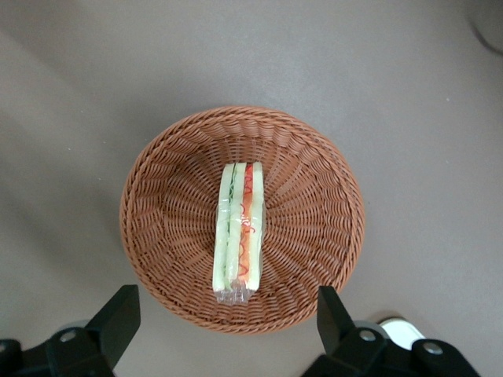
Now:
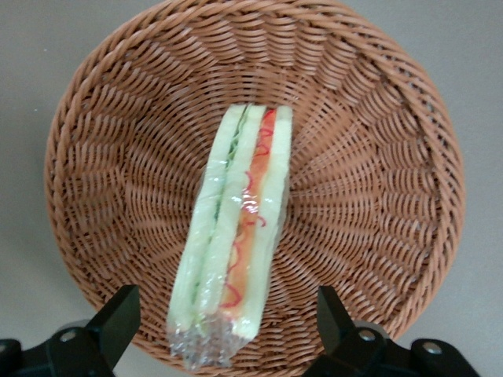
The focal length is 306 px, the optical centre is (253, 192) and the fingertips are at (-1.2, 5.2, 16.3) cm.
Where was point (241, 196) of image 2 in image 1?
[240, 218]
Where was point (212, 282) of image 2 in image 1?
[232, 264]
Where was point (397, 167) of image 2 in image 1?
[328, 187]
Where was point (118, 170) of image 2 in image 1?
[158, 210]
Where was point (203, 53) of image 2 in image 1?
[206, 137]
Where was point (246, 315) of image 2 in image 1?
[251, 277]
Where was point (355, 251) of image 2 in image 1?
[313, 240]
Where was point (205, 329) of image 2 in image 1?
[232, 287]
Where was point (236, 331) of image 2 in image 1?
[247, 287]
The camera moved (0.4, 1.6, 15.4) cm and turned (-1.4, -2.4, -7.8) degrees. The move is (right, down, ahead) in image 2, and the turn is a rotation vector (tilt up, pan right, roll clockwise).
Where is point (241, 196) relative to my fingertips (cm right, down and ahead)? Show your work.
Same point in image 1: (240, 218)
Lens distortion: small
Without the rotation = (240, 218) rotated by (1.4, 2.4, 7.8) degrees = (250, 209)
Disparity in y = 209 − 196 = 13 px
Pixels from centre = 209 − 192 = 17 px
Depth = (focal length × move down − pixels from centre × move ahead) / disparity = (306 × 1.6 − 17 × 15.4) / 13 = (489.6 − 261.8) / 13 = 227.8 / 13 = 17.5 cm
Right of the camera = (x − centre x) × depth / focal length = (241 − 253) × 17.5 / 306 = -0.7 cm
Down from the camera = (y − centre y) × depth / focal length = (196 − 192) × 17.5 / 306 = 0.2 cm
From the fingertips = (right, down, depth) − fingertips = (-0.7, 0.2, 17.5) − (-1.2, 5.2, 16.3) = (0.5, -5.0, 1.2) cm
Between the fingers? no
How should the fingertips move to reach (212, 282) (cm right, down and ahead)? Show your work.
Same point in image 1: (232, 264)
Lens distortion: small
Without the rotation = (232, 264) rotated by (1.4, 2.4, 7.8) degrees = (236, 253)
Disparity in y = 253 − 282 = -29 px
Pixels from centre = 253 − 192 = 61 px
Depth = (focal length × move down − pixels from centre × move ahead) / disparity = (306 × 1.6 − 61 × 15.4) / (-29) = (489.6 − 939.4) / (-29) = -449.8 / (-29) = 15.5 cm
Right of the camera = (x − centre x) × depth / focal length = (212 − 253) × 15.5 / 306 = -2.1 cm
Down from the camera = (y − centre y) × depth / focal length = (282 − 192) × 15.5 / 306 = 4.6 cm
From the fingertips = (right, down, depth) − fingertips = (-2.1, 4.6, 15.5) − (-1.2, 5.2, 16.3) = (-0.9, -0.6, -0.8) cm
Between the fingers? yes
